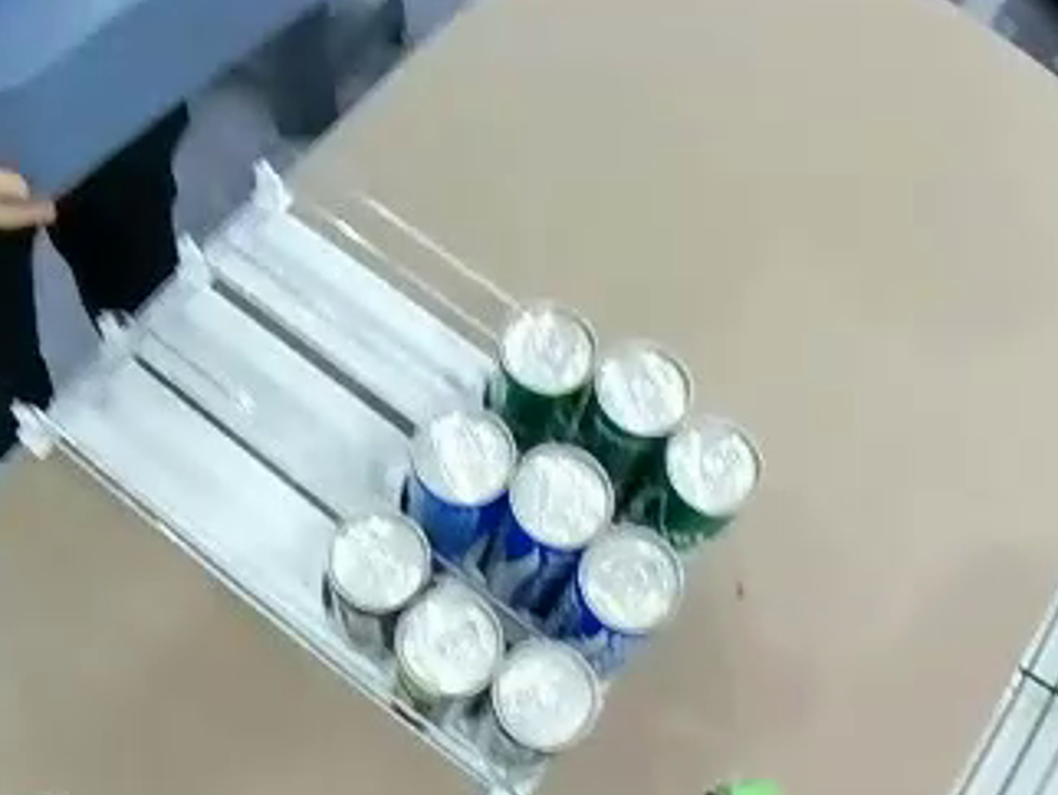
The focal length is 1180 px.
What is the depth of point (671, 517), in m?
0.60
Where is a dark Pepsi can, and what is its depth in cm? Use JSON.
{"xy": [464, 451], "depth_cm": 58.2}
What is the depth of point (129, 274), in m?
1.26
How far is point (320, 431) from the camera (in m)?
0.73
